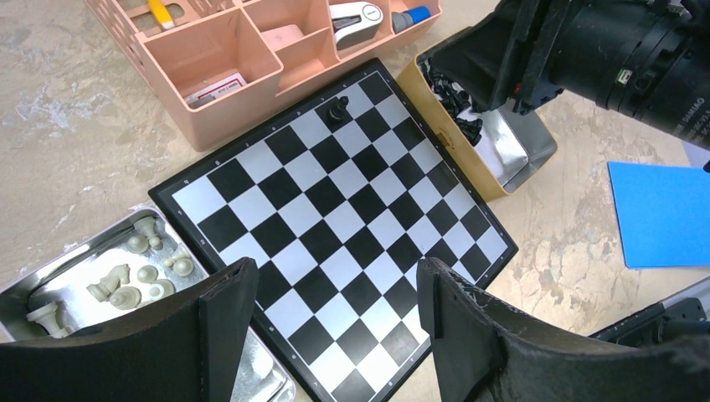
the depth at the spot at pixel column 259, row 151?
[1] 0.710 meters
[2] 0.342 meters
[3] 0.165 meters
-> [2] 0.342 meters
For this photo, is the spot at pixel column 274, row 93 or the spot at pixel column 528, row 164 closer to the camera?
[1] the spot at pixel column 274, row 93
[2] the spot at pixel column 528, row 164
-> [1] the spot at pixel column 274, row 93
Can you tell me whether the spot at pixel column 171, row 344 or the spot at pixel column 431, row 302 is closer to the camera?
[1] the spot at pixel column 431, row 302
[2] the spot at pixel column 171, row 344
-> [2] the spot at pixel column 171, row 344
Need depth of the spot at pixel column 102, row 227 from the camera.
[1] 0.144 meters
[2] 0.298 meters
-> [2] 0.298 meters
Determine whether the spot at pixel column 370, row 344 is located at a distance greater than 0.5 meters from the camera.
[1] No
[2] Yes
-> [1] No
